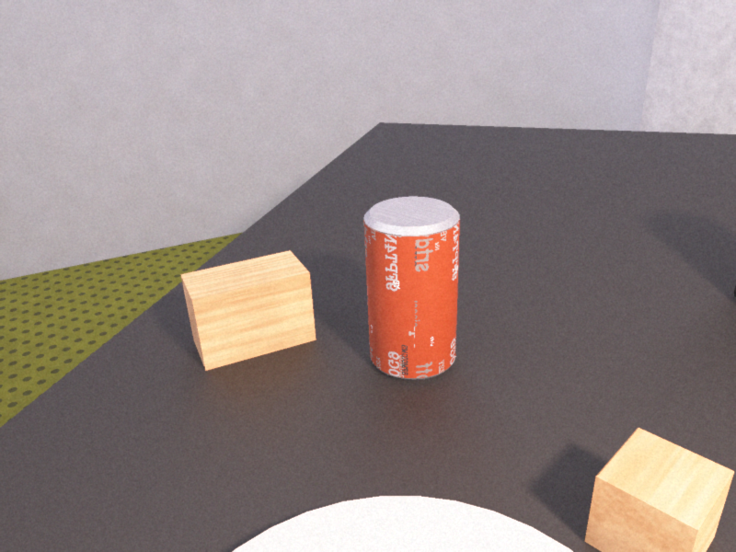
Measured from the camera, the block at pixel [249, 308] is 470 millimeters away.
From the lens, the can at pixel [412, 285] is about 413 millimeters away.
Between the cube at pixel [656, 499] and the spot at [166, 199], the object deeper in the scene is the spot at [166, 199].
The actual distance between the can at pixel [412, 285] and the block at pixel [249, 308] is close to 134 millimeters.
